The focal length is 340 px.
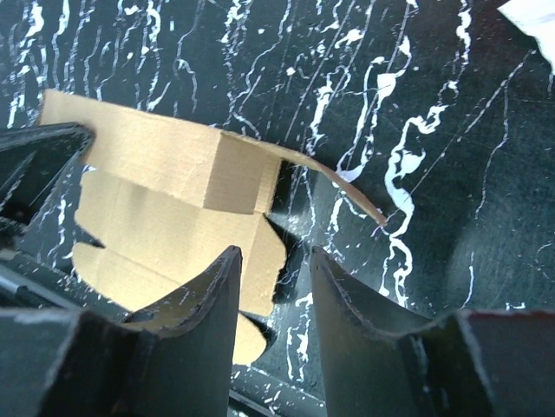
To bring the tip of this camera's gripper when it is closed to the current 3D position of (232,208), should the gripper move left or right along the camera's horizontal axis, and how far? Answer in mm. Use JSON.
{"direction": "left", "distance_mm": 31}

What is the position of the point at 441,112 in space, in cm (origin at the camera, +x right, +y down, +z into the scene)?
(11.4, -7.0, 23.9)

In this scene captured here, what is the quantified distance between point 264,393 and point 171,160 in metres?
0.225

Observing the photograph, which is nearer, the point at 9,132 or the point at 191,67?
the point at 9,132

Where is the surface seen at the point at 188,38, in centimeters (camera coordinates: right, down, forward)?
(-8.9, -16.7, 32.6)

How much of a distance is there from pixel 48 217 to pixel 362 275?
1.241 ft

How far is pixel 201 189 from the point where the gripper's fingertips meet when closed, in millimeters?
83

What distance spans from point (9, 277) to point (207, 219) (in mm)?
317

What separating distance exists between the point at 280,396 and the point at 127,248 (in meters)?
0.210

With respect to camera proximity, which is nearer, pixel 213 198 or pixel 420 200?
pixel 213 198

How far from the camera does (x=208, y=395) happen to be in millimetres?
80

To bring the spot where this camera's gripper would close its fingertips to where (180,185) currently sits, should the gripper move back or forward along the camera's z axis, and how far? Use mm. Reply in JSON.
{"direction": "forward", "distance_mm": 66}

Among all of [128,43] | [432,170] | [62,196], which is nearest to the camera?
[432,170]

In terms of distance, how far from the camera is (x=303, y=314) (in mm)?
279

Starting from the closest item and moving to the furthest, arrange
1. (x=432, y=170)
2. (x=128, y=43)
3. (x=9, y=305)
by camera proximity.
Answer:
(x=432, y=170) → (x=128, y=43) → (x=9, y=305)

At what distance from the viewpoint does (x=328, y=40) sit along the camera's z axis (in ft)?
0.891

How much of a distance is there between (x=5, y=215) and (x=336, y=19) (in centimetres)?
28.0

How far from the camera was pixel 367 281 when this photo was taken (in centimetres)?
25.9

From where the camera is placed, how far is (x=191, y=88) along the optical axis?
0.324 meters

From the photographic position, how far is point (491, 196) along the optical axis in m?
0.226

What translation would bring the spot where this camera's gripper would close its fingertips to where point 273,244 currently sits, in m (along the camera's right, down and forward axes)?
(-0.004, 0.008, 0.136)

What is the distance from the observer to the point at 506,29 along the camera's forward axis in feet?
0.733

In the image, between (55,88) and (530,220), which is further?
(55,88)

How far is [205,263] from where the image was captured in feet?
1.033

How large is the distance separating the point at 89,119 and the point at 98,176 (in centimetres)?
13.5

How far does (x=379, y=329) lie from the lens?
0.061 meters

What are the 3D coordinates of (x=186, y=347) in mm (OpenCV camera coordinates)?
(-17, 24, 60)
